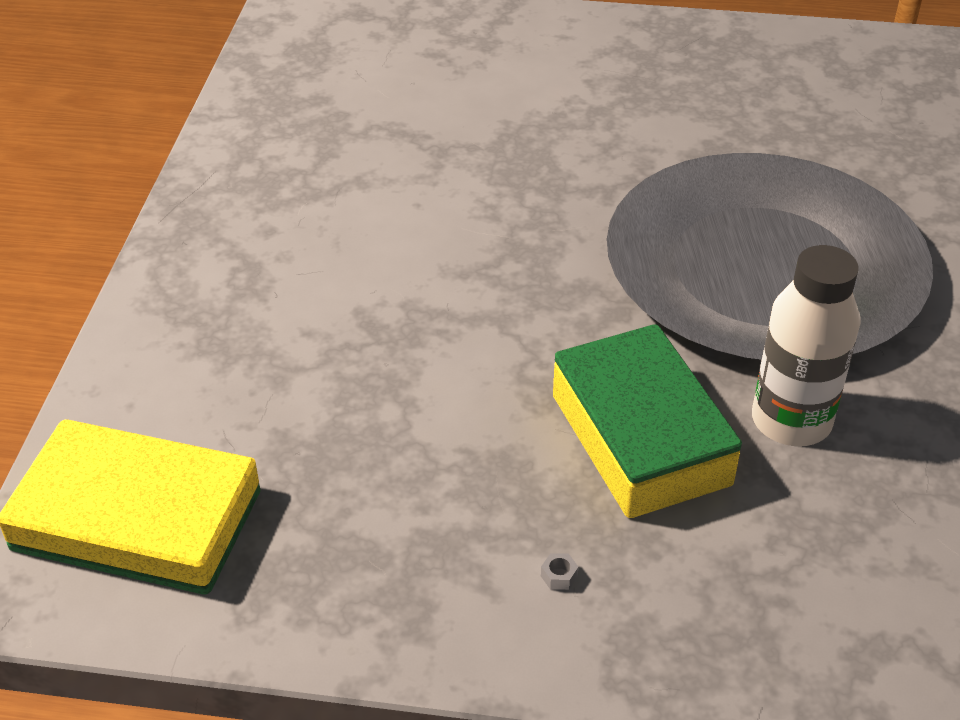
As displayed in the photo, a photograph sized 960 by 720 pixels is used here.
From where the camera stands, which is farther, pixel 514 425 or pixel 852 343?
pixel 514 425

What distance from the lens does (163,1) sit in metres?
2.414

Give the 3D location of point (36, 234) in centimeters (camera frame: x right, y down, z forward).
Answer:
(-63.2, -17.9, 195.8)

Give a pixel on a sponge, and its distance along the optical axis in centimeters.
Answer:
(132, 506), 68.6 centimeters

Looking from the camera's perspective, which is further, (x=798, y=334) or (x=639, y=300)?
(x=639, y=300)

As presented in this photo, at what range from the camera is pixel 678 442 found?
2.311 ft

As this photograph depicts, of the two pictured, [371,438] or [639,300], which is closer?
[371,438]

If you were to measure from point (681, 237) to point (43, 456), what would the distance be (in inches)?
16.03

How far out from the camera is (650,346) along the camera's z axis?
29.71 inches

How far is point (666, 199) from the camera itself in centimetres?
88.4

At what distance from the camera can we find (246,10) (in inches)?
42.21

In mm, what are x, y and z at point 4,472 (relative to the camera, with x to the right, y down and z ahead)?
(-568, 134, 1641)

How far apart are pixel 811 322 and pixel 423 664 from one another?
0.841 feet

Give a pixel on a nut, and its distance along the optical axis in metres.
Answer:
(559, 579), 0.675 metres

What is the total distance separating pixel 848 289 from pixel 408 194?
0.330 metres

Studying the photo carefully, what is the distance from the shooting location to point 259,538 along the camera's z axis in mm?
704

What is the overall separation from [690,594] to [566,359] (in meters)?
0.146

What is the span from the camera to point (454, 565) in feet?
2.270

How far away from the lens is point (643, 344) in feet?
2.480
